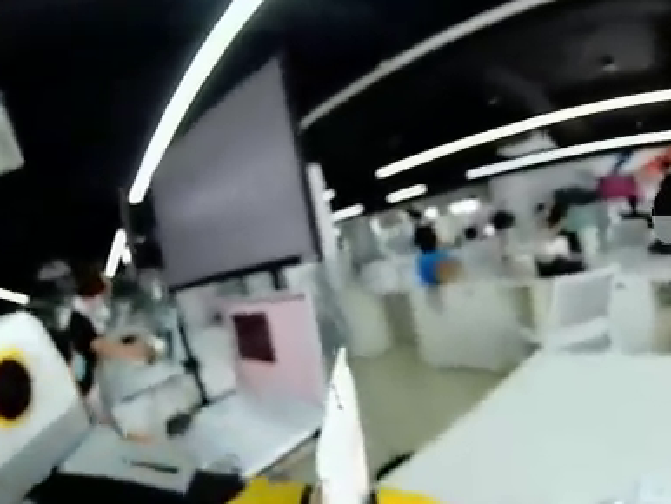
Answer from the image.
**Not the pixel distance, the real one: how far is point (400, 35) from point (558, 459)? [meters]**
3.07m.

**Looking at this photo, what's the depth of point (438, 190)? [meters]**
5.16m.

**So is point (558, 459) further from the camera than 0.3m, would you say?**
Yes.

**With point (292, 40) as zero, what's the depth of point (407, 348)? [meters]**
1.28m.

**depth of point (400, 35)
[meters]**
2.65m.

